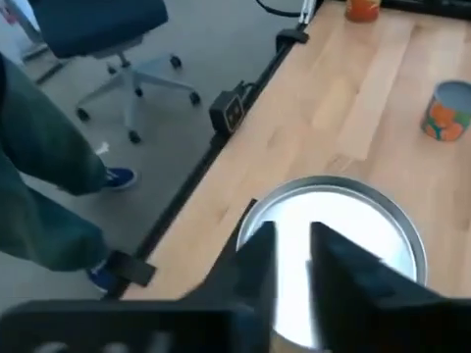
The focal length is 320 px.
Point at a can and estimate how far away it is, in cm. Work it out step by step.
Location: (457, 102)
Opposite edges: (437, 139), (466, 82)
Size in pixels = √((466 - 437)² + (139 - 82)²) = 64 px
Physical size ≈ 8.3 cm
Depth = focal length × physical size / size in pixels = 320 × 8.3 / 64 = 41.5 cm
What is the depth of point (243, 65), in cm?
194.4
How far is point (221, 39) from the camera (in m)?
2.12
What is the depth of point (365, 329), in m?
0.06
